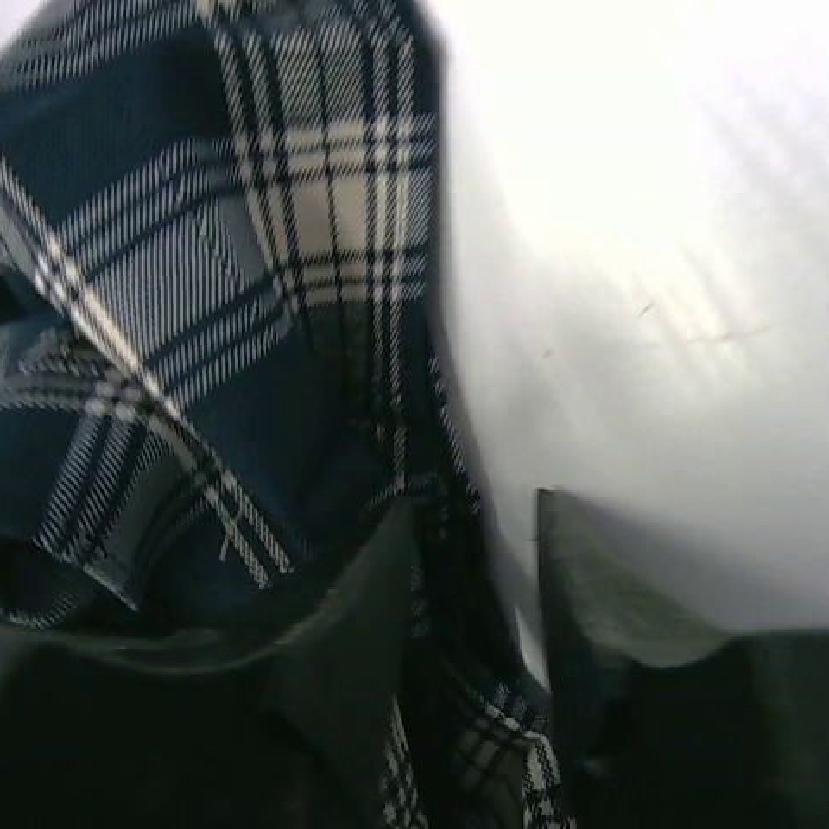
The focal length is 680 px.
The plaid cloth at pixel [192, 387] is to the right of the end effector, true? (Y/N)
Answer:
N
